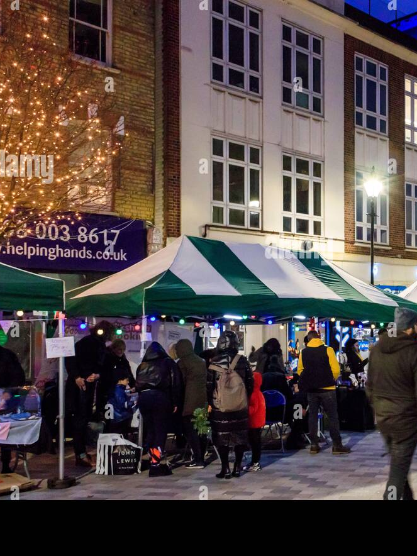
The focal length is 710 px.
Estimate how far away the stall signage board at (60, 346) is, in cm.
842.2
